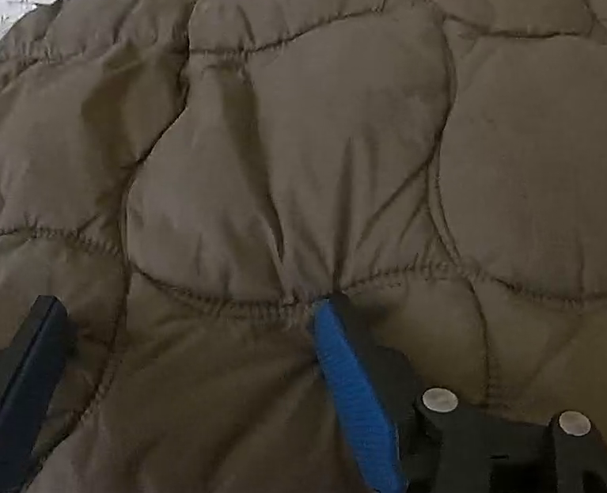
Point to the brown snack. This image doesn't seem to have a brown snack in it.
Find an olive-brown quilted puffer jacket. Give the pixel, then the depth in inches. (316, 141), 5.4 inches
